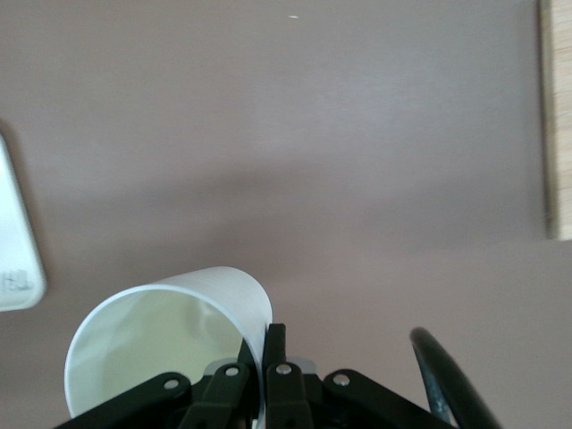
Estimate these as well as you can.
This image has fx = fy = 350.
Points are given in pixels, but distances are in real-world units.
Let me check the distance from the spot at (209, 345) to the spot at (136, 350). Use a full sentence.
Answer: Going straight from the spot at (209, 345) to the spot at (136, 350) covers 5.3 cm.
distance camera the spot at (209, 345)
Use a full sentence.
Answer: As far as I can tell, the spot at (209, 345) is 20.8 cm from the camera.
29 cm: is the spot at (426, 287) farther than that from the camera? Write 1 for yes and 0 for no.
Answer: 1
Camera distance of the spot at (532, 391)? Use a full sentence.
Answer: The depth of the spot at (532, 391) is 40.2 cm.
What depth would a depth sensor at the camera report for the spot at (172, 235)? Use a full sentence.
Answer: In camera coordinates, the spot at (172, 235) has a depth of 38.6 cm.
